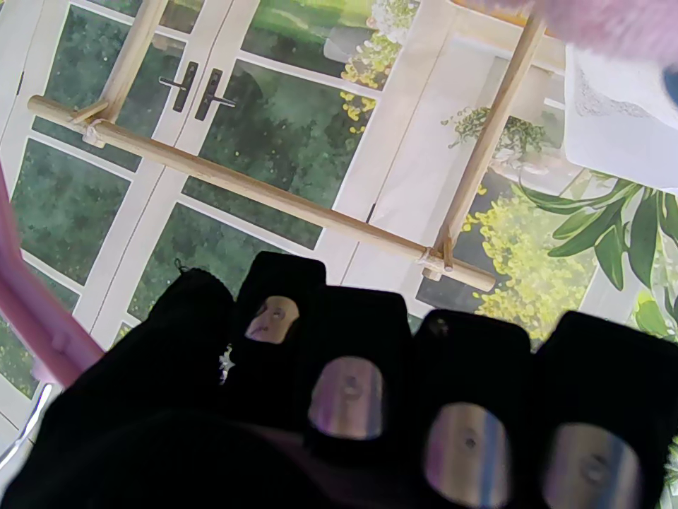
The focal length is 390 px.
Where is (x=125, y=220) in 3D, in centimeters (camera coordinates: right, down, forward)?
(-30.9, -4.9, 53.9)

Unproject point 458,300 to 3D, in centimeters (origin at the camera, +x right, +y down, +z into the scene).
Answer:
(14.3, 5.6, 47.5)

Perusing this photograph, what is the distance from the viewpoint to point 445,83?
18.73 inches

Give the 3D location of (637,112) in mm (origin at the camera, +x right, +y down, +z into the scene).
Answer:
(326, -156, 438)

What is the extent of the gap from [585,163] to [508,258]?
13.4 centimetres

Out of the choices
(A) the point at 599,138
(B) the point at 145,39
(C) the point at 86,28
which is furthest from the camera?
(C) the point at 86,28

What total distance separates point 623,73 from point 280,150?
0.401 metres

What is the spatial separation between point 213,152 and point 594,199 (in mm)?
473

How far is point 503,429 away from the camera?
77mm

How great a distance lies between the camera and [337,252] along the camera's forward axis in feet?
1.623

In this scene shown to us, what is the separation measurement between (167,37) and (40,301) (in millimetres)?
541

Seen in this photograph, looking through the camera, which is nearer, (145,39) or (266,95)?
(145,39)

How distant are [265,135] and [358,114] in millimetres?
126

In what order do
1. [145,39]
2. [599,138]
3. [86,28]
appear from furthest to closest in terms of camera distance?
[86,28]
[599,138]
[145,39]

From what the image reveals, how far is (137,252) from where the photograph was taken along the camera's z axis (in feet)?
1.747

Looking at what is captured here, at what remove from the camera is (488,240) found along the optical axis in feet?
1.551

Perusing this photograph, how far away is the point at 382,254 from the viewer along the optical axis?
0.483 m

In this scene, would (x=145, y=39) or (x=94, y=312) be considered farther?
(x=94, y=312)

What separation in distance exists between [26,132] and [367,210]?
55.5 cm

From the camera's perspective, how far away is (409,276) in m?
0.481

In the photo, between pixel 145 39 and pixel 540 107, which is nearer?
pixel 145 39

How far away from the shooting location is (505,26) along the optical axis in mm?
470

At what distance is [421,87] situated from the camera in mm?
480
